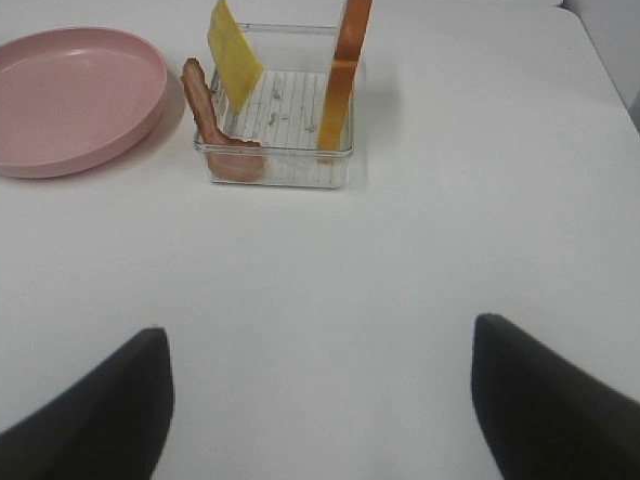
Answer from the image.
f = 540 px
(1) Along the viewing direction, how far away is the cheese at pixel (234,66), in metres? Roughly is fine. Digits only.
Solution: 0.53
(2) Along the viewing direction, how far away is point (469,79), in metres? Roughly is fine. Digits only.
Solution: 0.57
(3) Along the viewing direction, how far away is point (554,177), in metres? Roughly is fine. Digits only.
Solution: 0.49
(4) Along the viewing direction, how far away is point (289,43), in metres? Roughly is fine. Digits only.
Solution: 0.56
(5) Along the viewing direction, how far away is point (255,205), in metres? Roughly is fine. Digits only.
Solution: 0.46
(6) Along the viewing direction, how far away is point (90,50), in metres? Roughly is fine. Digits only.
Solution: 0.58
